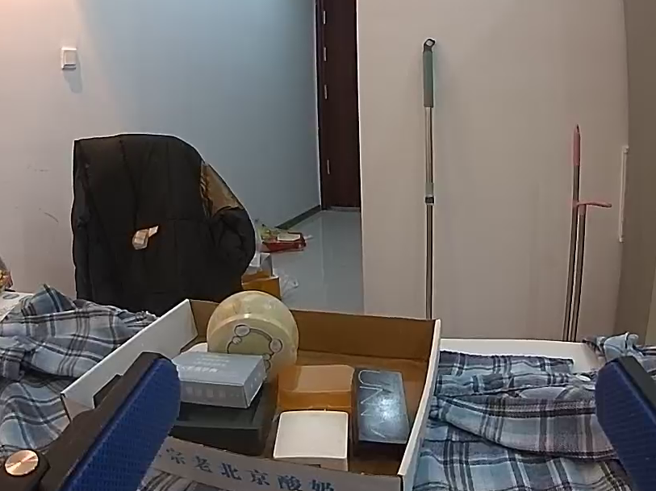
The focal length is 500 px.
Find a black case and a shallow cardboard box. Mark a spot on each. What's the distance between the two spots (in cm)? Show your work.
Black case: pixel (382, 402), depth ≈ 30.9 cm
Shallow cardboard box: pixel (298, 483), depth ≈ 23.9 cm
Difference in the image plane ≈ 5.1 cm
Depth difference = 30.9 − 23.9 = 7.0 cm
Distance = √(difference in the image plane² + depth difference²) = √(5.1² + 7.0²) = 8.7 cm
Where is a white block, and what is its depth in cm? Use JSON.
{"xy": [311, 434], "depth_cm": 28.5}
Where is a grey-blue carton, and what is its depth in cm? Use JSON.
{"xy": [219, 378], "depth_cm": 30.1}
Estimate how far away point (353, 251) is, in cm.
334.7
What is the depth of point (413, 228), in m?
1.781
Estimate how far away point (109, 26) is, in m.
2.000
